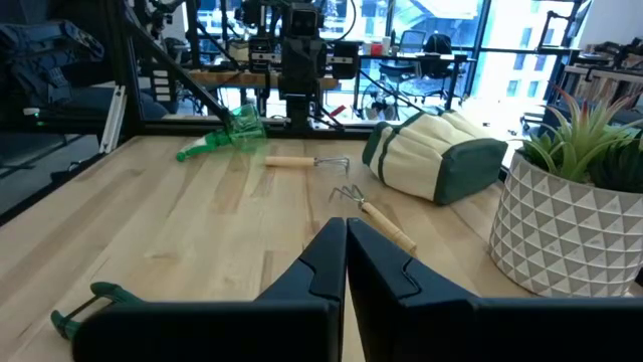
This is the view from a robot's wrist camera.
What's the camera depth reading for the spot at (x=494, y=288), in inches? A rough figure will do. ~13 in
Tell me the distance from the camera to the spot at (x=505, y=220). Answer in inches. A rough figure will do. ~14 in
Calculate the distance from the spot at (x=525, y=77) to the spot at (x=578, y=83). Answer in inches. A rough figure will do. ~41 in
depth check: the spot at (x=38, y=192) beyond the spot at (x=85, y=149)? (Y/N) N
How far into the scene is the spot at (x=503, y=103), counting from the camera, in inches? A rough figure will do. ~170 in
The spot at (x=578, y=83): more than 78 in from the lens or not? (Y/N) Y
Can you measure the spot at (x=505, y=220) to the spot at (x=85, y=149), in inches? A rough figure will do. ~29 in
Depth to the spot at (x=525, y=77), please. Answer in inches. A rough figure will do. ~162 in
